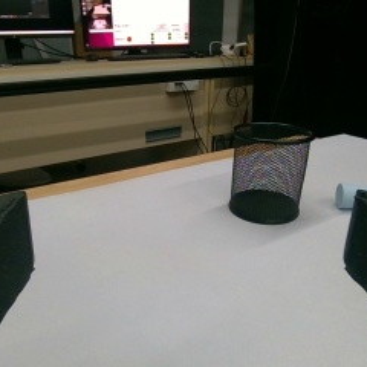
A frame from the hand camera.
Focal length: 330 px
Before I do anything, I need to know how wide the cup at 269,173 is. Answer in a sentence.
It measures about 8 centimeters.
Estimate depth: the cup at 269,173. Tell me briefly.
Roughly 35 centimeters.
